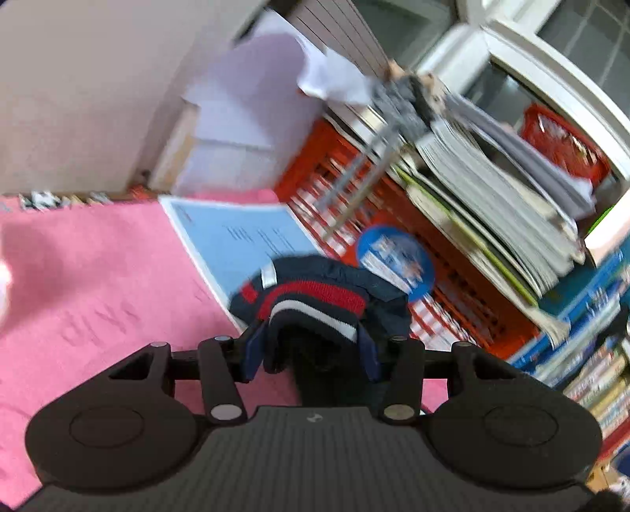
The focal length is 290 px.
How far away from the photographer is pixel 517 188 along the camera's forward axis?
0.249 meters

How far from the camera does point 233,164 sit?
0.301 metres

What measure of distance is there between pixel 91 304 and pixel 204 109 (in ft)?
0.597

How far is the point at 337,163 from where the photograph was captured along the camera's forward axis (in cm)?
35.3

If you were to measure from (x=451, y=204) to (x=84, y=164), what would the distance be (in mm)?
338

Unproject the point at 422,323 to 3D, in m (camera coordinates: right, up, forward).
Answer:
(0.131, -0.084, 0.332)

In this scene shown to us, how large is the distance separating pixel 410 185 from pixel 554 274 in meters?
0.176

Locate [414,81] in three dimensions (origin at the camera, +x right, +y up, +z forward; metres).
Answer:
(0.142, 0.245, 0.348)

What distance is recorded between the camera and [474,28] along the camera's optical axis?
1.308 ft

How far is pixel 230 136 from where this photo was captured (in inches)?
10.53

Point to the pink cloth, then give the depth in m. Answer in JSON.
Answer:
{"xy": [99, 284], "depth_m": 0.138}

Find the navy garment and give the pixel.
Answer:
(315, 299)

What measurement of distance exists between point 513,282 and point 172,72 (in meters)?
0.333

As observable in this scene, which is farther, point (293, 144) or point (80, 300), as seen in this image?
point (293, 144)

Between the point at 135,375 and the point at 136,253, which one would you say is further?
the point at 136,253

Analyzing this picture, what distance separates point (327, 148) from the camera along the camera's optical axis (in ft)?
1.169

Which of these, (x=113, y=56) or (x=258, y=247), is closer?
(x=113, y=56)

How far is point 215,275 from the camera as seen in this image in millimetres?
214

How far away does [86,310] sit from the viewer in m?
0.121
